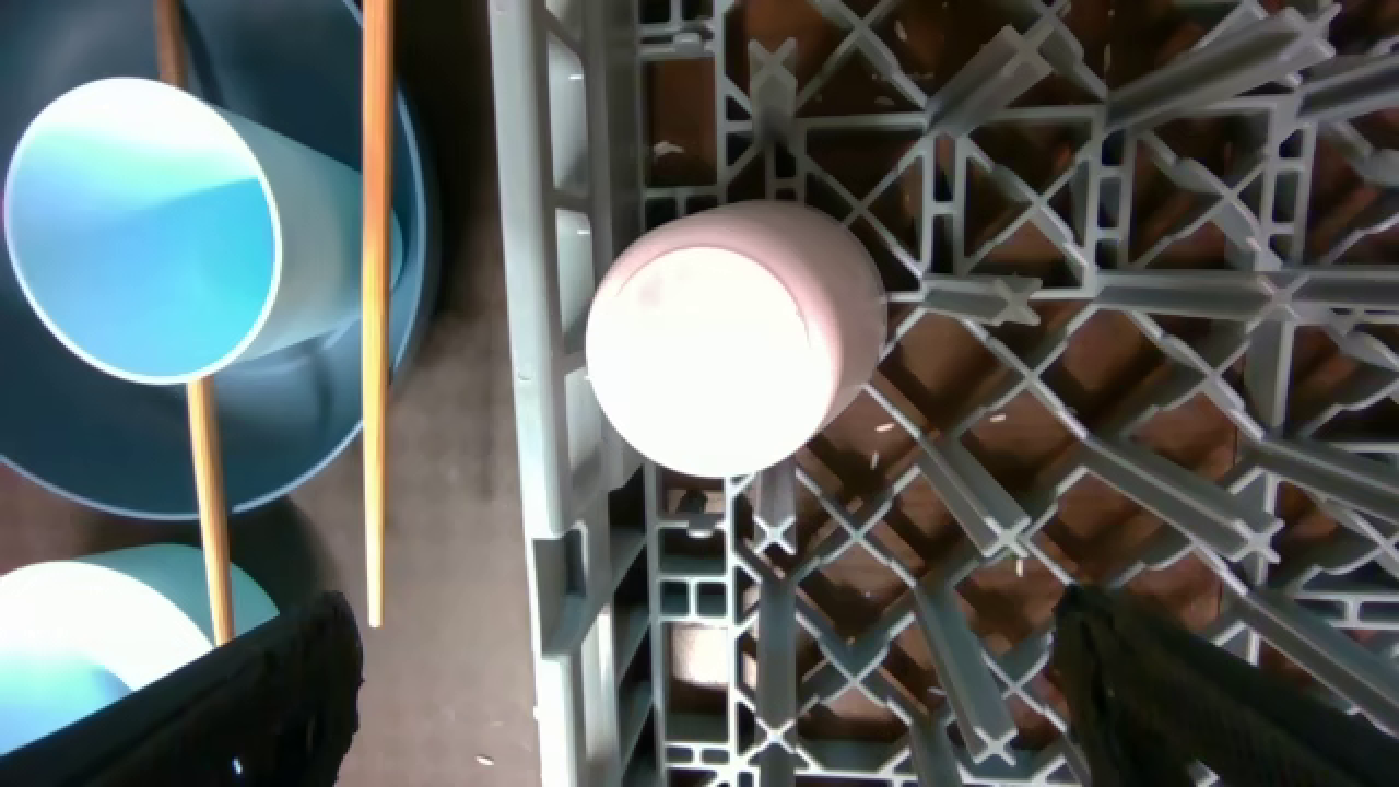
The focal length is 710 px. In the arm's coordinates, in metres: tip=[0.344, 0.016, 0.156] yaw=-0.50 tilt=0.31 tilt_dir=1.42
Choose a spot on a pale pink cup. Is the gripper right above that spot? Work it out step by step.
Pale pink cup: at (735, 320)
Spot straight below the gripper: (745, 427)
Gap right in the picture ≈ 0.002 m
Gap up in the picture ≈ 0.042 m
Picture right, in the arm's axes = (cos(yaw), sin(yaw)) = (cos(-0.50), sin(-0.50)) = (0.878, -0.479)
Picture up, in the arm's axes = (-sin(yaw), cos(yaw)) = (0.479, 0.878)
Move = gap right × picture right + gap up × picture up = 0.002 × (0.878, -0.479) + 0.042 × (0.479, 0.878) = (0.022, 0.036) m
New position = tip + move = (0.344, 0.016) + (0.022, 0.036) = (0.366, 0.052) m
Distance to move = √(0.022² + 0.036²) = 0.042 m
Lined up (within 0.02 m)? 0.042 ≥ 0.02, so no
